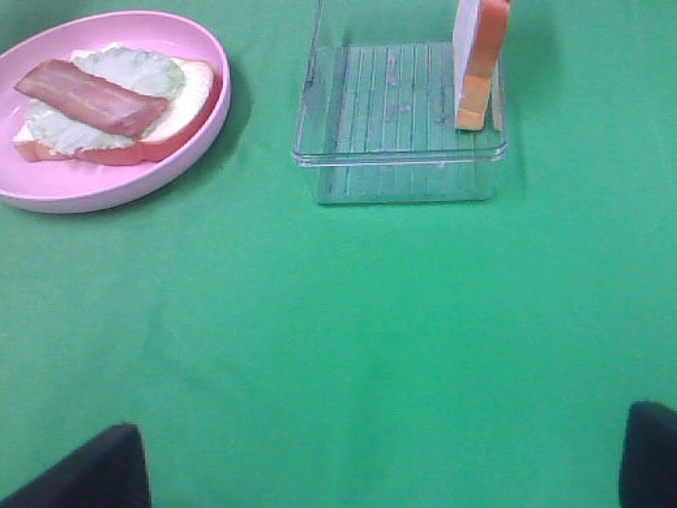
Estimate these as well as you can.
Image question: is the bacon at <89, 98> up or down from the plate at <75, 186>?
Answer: up
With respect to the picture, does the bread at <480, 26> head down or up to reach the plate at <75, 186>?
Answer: down
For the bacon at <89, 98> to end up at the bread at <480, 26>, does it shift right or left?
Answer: right
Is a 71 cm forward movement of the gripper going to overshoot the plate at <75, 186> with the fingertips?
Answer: yes
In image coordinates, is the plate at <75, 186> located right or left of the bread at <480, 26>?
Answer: left
